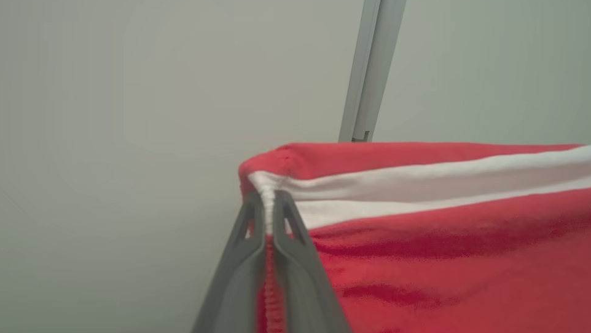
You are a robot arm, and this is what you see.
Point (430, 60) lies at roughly 21.0 in from the camera.
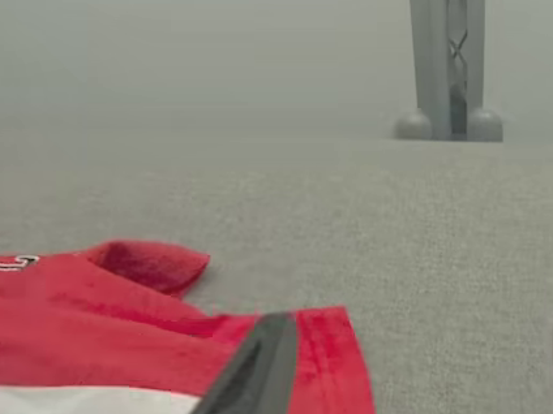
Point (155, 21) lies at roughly 28.4 in from the camera.
